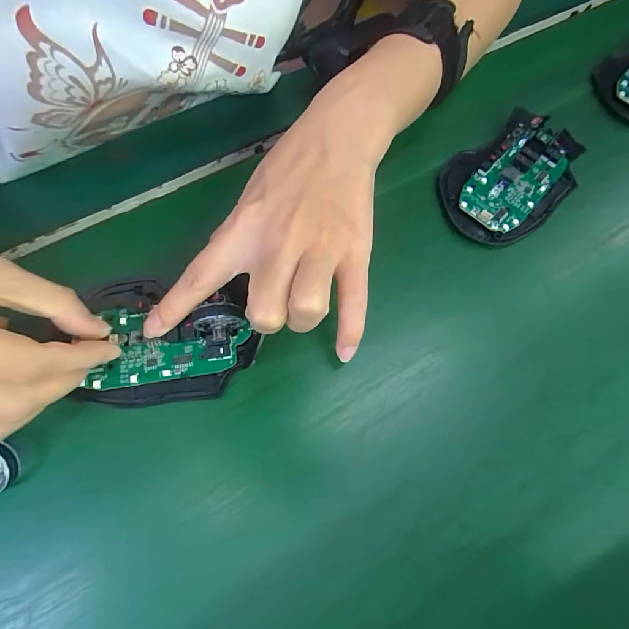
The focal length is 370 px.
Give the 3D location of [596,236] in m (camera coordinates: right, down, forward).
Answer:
(0.800, -0.221, 1.048)

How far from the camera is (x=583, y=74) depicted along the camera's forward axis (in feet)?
1.06

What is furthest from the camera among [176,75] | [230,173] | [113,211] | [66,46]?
[230,173]

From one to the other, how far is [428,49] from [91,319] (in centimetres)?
24.2

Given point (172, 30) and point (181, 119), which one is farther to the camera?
point (181, 119)

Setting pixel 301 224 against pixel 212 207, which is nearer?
pixel 301 224

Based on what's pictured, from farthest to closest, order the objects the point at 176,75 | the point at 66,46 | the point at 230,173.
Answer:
the point at 230,173
the point at 176,75
the point at 66,46

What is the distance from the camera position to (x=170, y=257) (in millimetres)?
270

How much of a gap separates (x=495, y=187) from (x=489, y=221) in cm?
3.1

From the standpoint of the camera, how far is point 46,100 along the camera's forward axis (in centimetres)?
17.7

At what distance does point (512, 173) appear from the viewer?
26.5cm

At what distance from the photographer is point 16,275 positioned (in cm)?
17.2

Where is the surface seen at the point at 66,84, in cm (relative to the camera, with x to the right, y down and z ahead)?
(-11.7, -10.9, 17.5)

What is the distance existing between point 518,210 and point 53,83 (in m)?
0.28

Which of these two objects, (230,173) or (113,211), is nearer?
(113,211)

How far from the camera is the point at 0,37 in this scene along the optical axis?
153 mm

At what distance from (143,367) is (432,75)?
0.794 feet

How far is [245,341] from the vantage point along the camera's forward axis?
21.2 cm

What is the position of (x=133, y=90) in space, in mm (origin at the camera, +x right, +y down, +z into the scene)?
(-95, -117, 194)

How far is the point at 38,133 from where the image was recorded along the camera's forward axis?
19.3cm

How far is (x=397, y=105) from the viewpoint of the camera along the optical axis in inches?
8.01

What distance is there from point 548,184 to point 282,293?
0.22 metres

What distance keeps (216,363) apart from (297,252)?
0.257 ft
